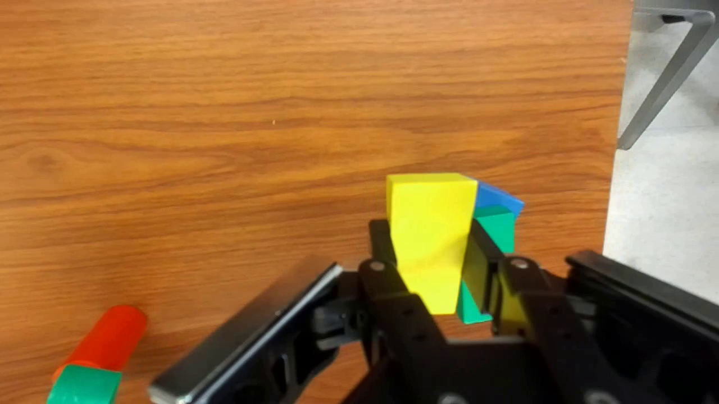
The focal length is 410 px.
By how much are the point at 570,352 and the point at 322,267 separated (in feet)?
0.221

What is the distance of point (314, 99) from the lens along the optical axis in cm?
26.3

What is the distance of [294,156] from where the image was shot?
272 mm

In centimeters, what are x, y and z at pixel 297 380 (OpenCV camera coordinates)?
(-1.6, 4.6, 10.6)

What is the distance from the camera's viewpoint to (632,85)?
41.44 inches

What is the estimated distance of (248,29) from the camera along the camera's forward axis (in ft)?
0.810

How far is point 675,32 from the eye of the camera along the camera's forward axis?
1022 millimetres

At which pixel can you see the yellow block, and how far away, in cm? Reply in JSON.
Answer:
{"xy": [429, 224], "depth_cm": 15.8}

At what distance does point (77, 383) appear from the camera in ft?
0.713

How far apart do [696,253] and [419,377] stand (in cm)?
155.0

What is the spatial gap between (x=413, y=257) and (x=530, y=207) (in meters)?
0.174

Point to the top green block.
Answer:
(497, 229)

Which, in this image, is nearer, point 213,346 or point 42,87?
point 213,346

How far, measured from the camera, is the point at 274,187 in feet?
0.905

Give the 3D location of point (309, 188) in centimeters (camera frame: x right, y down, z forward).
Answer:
(-3.4, -1.0, 27.9)

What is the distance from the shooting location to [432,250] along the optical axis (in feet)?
0.533

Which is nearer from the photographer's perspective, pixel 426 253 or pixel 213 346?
pixel 213 346

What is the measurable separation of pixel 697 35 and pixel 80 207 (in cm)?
115.7
